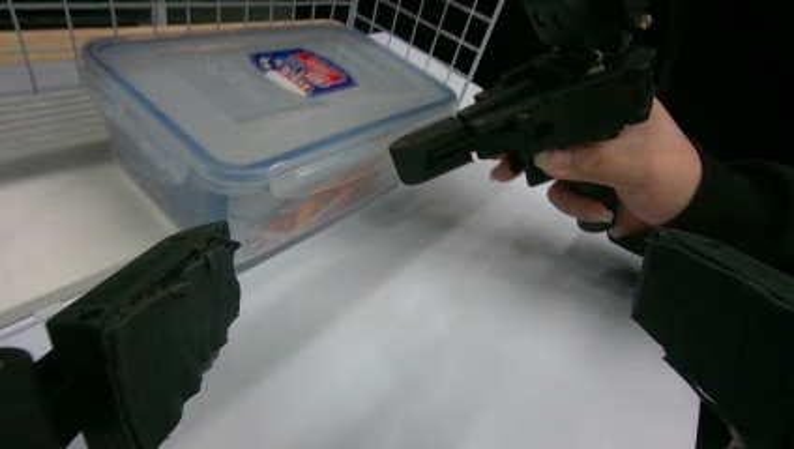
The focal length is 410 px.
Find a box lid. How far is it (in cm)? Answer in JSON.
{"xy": [261, 94], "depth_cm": 21.3}
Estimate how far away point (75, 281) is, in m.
0.18
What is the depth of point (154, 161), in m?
0.20
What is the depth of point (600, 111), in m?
0.19
